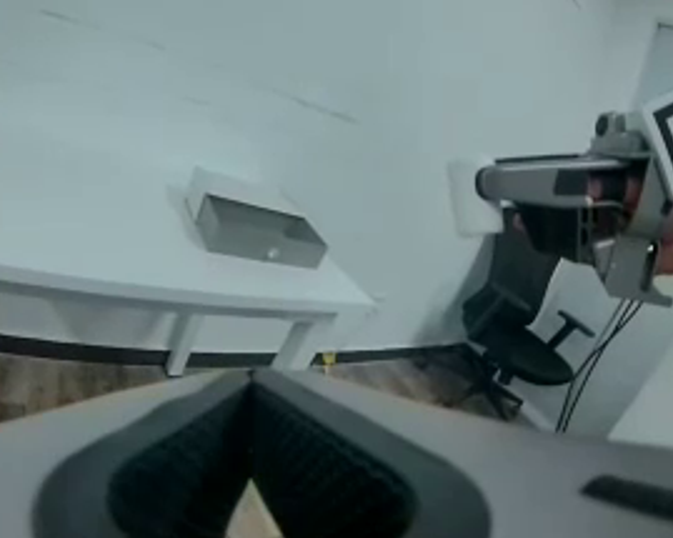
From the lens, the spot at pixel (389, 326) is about 194 cm away.
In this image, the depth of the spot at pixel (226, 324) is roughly 134 cm.
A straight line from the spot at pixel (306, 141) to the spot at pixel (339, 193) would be 25 cm long.
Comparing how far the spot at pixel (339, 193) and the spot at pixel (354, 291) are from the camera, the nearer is the spot at pixel (354, 291).
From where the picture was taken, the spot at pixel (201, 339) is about 132 cm away.
